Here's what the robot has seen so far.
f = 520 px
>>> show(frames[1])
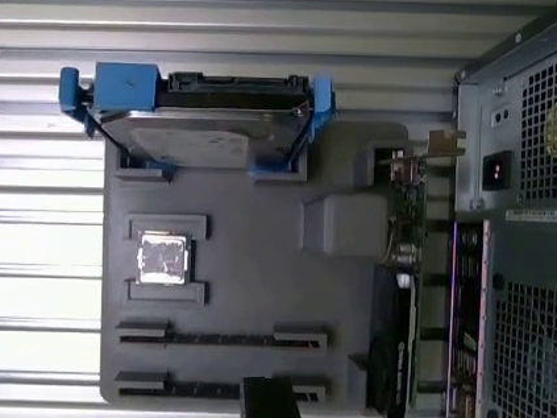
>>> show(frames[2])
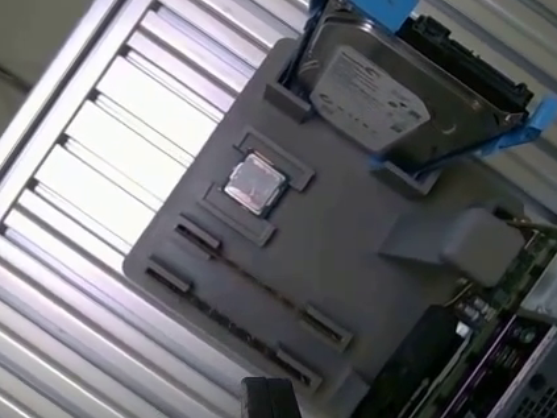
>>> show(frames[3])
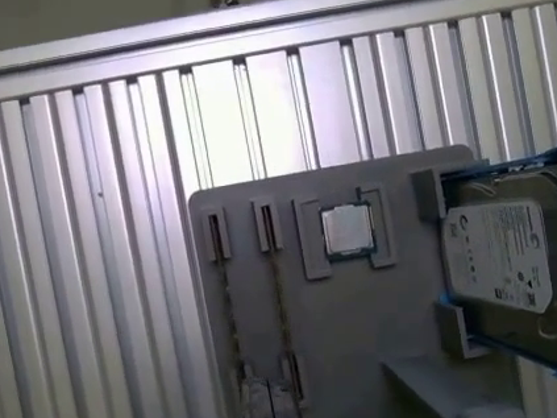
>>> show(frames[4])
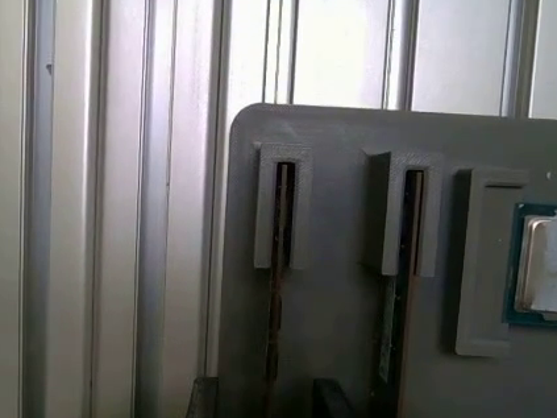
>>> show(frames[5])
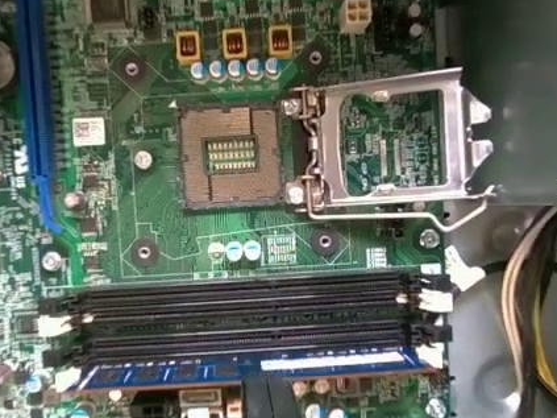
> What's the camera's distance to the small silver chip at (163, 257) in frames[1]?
roughly 35.2 centimetres
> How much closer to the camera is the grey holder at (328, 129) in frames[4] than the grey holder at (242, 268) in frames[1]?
20.0 centimetres
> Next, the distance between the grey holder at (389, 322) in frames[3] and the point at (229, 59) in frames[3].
roughly 22.0 centimetres
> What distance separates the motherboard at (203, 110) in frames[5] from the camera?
roughly 21.3 centimetres
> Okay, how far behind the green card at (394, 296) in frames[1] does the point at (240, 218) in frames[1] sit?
roughly 6.2 centimetres
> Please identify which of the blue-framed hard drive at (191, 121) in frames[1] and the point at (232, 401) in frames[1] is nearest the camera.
the blue-framed hard drive at (191, 121) in frames[1]
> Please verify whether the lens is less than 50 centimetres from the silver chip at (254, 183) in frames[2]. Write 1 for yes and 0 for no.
1
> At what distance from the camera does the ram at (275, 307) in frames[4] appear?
roughly 15.8 centimetres
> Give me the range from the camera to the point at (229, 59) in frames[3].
roughly 37.9 centimetres
